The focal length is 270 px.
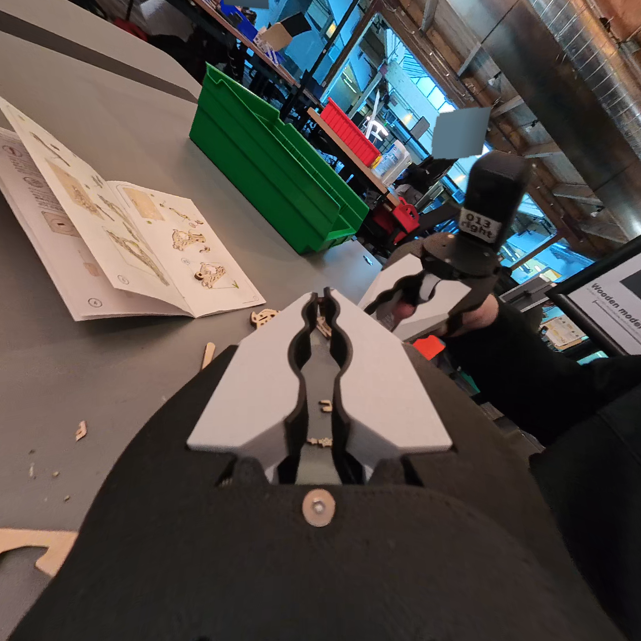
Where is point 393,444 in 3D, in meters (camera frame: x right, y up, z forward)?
(0.017, -0.029, 0.063)

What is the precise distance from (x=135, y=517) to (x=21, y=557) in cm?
11.0

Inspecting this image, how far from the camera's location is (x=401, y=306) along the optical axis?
28.4 centimetres

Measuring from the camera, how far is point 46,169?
162 mm

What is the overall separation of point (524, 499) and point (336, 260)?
0.52m

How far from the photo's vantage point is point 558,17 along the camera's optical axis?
8.030ft

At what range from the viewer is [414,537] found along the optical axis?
0.04m

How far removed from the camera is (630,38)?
2578mm

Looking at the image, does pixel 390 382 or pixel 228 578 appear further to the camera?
pixel 390 382

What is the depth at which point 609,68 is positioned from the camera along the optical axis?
2.47 m

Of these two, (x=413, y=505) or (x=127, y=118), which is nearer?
(x=413, y=505)

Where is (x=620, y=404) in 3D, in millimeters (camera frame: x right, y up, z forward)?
(281, -78, 251)

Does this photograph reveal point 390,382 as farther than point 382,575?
Yes

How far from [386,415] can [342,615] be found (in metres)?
0.04

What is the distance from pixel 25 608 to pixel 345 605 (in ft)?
0.46

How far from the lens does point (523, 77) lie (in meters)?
3.09

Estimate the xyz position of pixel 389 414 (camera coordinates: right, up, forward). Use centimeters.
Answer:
(1.8, -2.4, 7.0)

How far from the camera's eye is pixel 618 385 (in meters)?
0.31

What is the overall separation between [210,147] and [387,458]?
0.52 metres

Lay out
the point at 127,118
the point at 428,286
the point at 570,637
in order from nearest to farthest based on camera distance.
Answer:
1. the point at 570,637
2. the point at 428,286
3. the point at 127,118

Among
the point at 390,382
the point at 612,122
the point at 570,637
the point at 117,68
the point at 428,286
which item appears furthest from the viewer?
the point at 612,122

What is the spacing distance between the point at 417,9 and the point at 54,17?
700.6 centimetres

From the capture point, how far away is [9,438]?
0.396 ft
